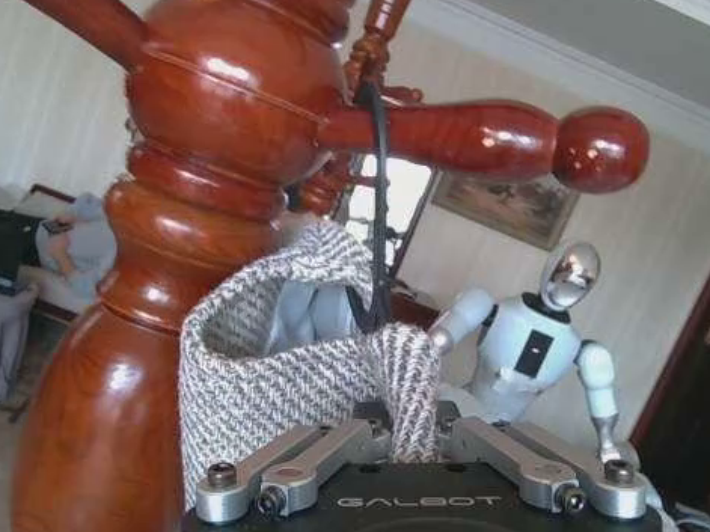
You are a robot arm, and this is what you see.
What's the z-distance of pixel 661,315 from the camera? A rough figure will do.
It's 12 ft away.
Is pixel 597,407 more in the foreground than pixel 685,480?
Yes
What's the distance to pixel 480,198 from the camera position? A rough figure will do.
Looks like 12 ft.
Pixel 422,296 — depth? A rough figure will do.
Maybe 11 ft.
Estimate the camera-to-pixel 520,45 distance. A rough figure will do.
Around 11 ft.
